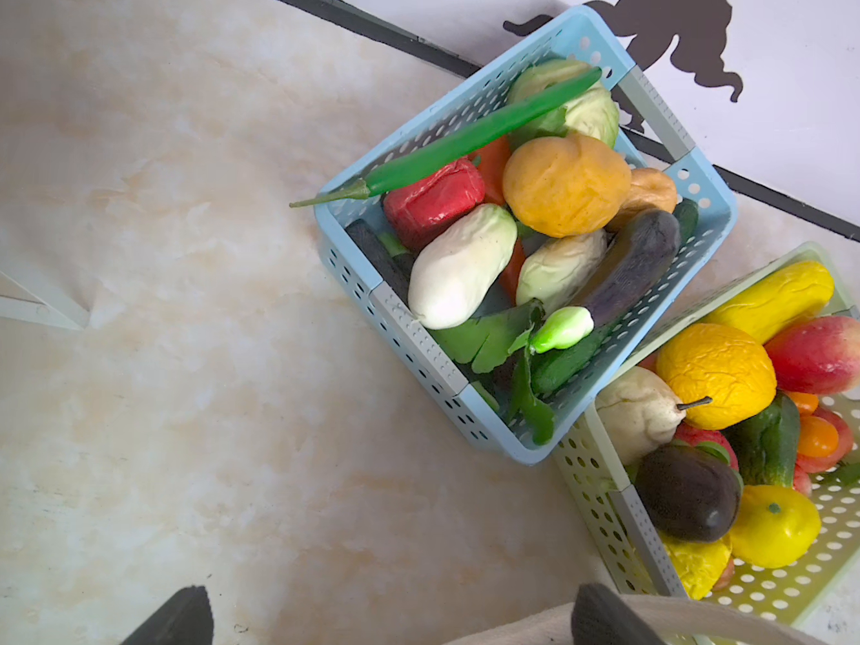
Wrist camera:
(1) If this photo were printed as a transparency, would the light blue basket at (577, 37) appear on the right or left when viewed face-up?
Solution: right
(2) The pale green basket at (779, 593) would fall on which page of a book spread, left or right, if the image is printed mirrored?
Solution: left
